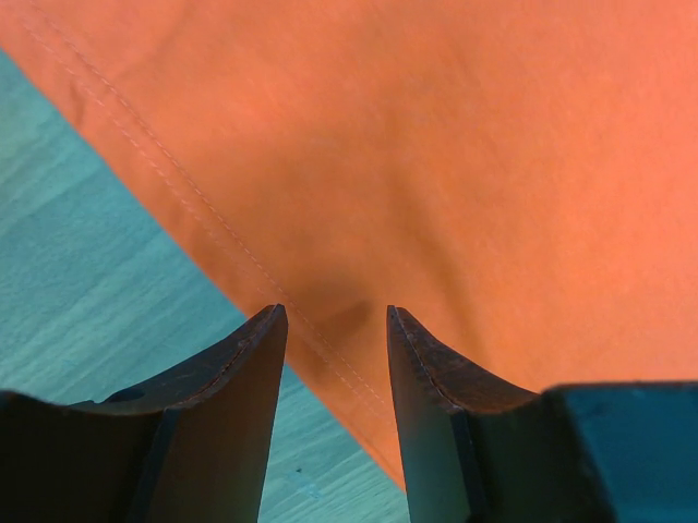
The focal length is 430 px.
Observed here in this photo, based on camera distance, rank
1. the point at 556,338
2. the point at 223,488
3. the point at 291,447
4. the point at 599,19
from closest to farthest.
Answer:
the point at 223,488, the point at 599,19, the point at 556,338, the point at 291,447

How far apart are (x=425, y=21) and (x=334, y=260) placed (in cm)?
8.3

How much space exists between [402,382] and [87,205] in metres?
0.12

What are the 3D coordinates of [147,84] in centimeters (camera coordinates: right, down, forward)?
(-6.5, -5.8, 13.4)

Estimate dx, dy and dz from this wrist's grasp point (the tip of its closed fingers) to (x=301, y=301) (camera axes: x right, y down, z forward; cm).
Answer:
(-1.4, -0.3, 1.5)

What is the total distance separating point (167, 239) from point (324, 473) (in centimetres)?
13.0

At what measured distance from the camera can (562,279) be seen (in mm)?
164

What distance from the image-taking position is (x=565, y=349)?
0.18 meters

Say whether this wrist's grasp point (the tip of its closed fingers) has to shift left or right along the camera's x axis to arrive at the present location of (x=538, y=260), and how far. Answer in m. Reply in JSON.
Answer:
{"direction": "right", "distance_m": 0.076}

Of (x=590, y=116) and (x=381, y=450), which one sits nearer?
(x=590, y=116)

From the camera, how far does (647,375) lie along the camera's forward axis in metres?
0.18

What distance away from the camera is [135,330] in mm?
169

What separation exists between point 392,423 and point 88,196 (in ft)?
0.49

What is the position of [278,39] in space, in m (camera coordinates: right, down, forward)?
(-0.022, -0.070, 0.129)

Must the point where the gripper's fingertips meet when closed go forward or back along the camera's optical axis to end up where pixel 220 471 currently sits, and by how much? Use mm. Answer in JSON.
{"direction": "back", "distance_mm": 73}

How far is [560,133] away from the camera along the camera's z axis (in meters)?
0.14

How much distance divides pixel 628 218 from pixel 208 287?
15.8 cm

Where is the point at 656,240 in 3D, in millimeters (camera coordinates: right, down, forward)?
(114, -10, 158)

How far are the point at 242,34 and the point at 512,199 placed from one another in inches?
4.09

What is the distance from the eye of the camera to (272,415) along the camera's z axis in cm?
12.3

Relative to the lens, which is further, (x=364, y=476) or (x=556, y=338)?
(x=364, y=476)

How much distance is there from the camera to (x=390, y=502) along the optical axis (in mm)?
211

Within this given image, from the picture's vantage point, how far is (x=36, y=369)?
0.17 m

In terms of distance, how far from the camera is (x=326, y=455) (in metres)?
0.20

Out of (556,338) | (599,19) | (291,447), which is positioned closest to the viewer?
(599,19)

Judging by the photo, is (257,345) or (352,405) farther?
(352,405)

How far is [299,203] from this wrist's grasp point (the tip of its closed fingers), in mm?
41
